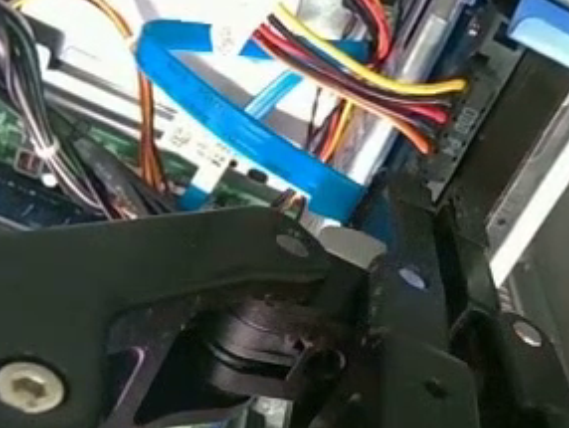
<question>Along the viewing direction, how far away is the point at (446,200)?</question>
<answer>18 centimeters</answer>
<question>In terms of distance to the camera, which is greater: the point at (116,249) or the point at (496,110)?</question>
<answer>the point at (496,110)</answer>
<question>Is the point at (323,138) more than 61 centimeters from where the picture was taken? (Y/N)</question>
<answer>N</answer>
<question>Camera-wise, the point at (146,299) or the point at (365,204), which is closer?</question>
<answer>the point at (146,299)</answer>
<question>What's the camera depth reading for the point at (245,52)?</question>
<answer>18 centimeters</answer>
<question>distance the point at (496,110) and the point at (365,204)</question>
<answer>3 centimeters</answer>
